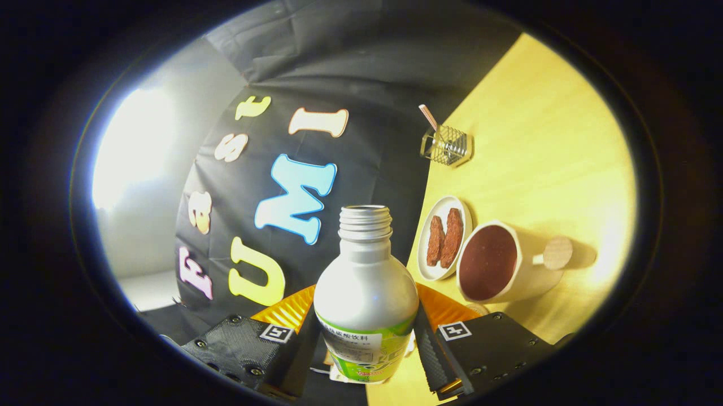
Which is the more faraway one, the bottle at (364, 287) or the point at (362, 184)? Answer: point at (362, 184)
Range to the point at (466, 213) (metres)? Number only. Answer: 0.30
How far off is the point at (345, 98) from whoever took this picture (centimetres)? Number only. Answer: 71
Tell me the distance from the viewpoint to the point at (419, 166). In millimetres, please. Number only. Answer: 677
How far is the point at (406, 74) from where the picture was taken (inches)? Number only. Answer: 23
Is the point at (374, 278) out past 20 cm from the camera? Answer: No.
